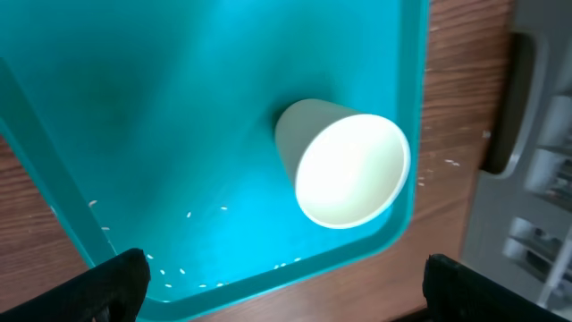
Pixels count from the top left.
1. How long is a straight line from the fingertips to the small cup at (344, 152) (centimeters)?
9.6
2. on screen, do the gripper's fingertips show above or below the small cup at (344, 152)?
below
